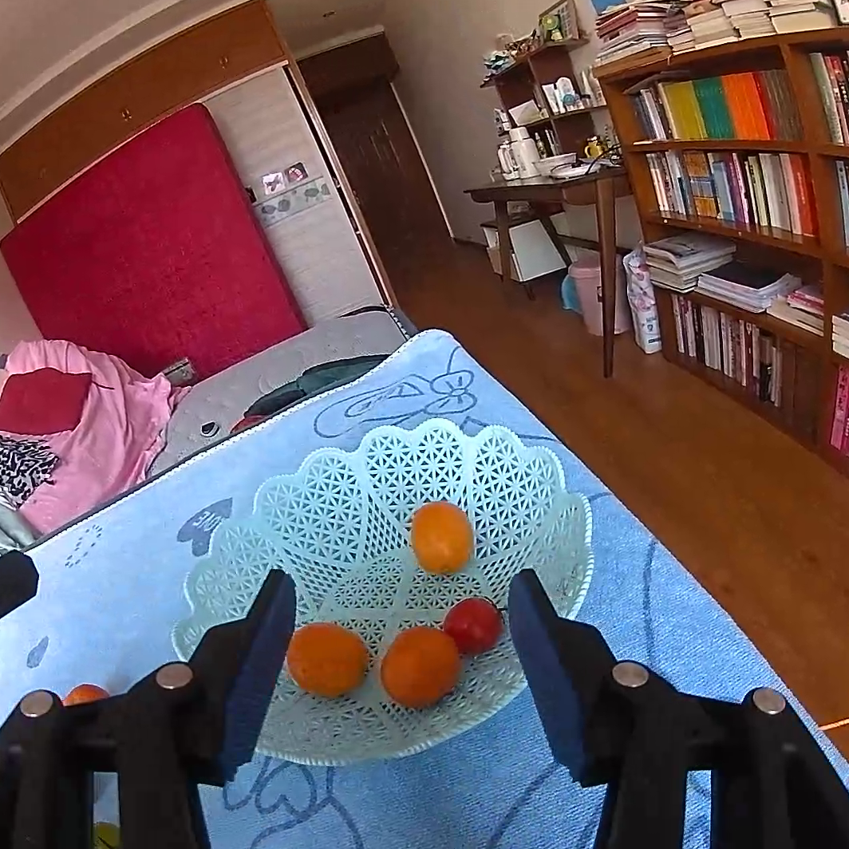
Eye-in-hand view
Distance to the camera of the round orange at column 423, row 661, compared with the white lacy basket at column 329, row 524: closer.
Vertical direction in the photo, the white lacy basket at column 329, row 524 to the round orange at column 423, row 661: down.
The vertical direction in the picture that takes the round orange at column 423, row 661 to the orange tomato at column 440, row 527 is up.
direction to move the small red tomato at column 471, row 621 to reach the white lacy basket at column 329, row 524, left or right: left
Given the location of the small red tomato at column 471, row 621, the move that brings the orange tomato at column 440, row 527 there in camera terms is 1.1 cm right, 3.8 cm down and 4.5 cm back.
